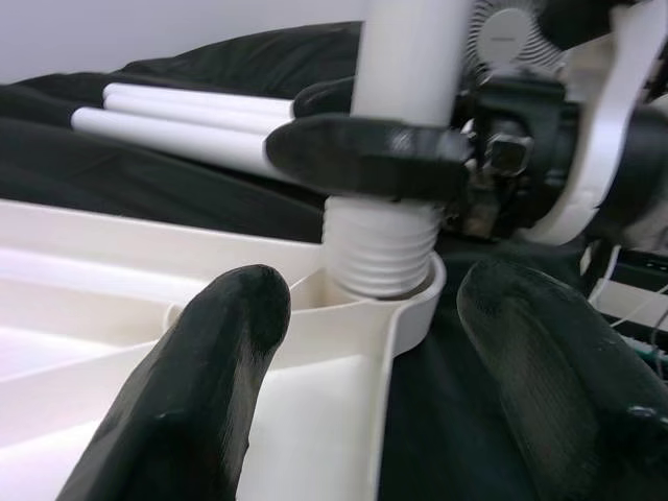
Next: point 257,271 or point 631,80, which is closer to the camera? Point 257,271.
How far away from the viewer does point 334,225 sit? 0.182 metres.
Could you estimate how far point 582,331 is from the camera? 0.066 metres.
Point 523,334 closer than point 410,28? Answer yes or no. Yes.
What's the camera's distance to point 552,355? 0.066 metres.
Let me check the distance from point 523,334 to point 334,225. 0.115 metres.
